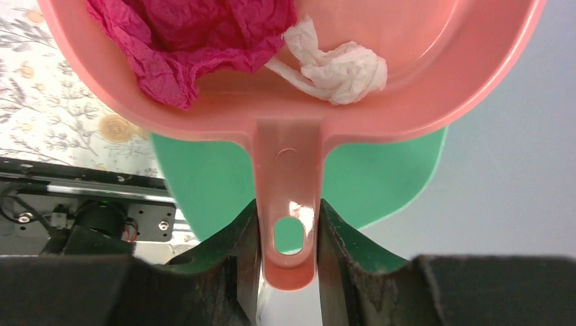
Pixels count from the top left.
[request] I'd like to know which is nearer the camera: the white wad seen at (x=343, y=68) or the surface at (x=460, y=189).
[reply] white wad seen at (x=343, y=68)
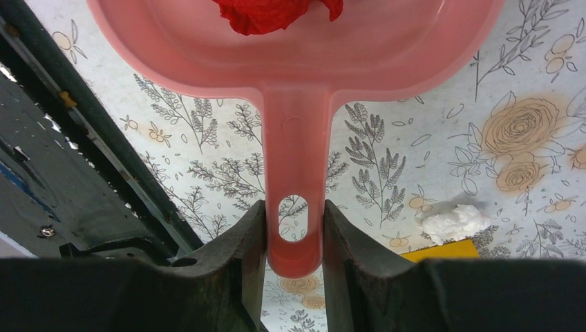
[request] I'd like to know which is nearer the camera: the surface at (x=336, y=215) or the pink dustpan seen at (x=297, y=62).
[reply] surface at (x=336, y=215)
